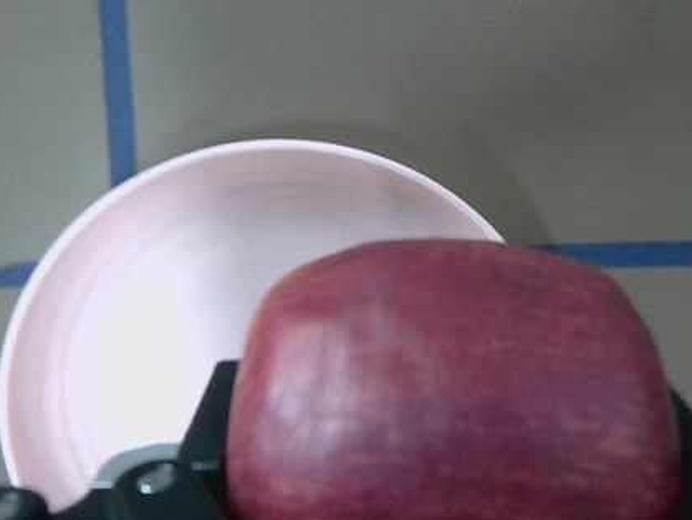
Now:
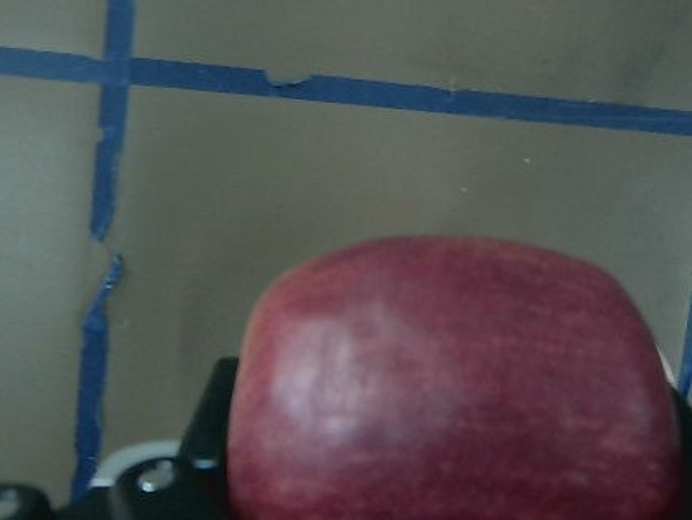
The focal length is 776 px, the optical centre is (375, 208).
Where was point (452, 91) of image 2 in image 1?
out of view
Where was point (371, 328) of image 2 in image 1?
moved
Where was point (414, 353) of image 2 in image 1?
moved
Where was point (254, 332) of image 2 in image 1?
moved
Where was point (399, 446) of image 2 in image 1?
moved
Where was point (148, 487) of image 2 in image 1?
on the gripper
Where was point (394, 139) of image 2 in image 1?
out of view
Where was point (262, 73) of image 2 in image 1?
out of view
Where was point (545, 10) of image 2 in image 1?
out of view
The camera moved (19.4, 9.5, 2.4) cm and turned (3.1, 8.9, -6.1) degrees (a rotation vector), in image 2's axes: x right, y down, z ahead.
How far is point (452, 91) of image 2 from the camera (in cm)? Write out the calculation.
Match in image 1: out of view, so can't triangulate
Depth by eye ≈ 30.1 cm
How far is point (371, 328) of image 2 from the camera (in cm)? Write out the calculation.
Match in image 1: it moved, so can't triangulate
Depth by eye ≈ 11.6 cm
